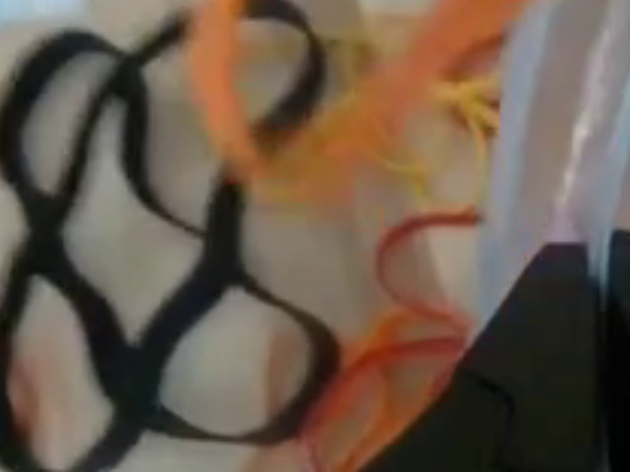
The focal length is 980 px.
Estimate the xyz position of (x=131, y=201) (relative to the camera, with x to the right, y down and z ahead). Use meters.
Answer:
(-0.054, -0.012, 0.315)

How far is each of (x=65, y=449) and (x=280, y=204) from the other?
9.4 centimetres

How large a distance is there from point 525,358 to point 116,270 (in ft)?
0.82

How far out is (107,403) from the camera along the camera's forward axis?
0.30 m

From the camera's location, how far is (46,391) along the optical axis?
31.5 centimetres

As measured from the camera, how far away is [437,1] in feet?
0.93

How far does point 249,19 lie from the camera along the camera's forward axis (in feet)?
1.01

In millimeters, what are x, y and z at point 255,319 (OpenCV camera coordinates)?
(-15, 23, 290)

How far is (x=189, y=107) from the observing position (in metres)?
0.31

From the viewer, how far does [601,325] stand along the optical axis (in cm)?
8.1

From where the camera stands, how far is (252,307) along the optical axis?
11.44 inches

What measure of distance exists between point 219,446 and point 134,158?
0.299 ft

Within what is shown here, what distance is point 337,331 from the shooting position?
0.28 metres

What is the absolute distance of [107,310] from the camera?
31.0cm

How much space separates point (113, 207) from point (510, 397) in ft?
0.85

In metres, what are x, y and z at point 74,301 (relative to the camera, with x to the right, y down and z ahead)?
(-0.070, 0.018, 0.316)
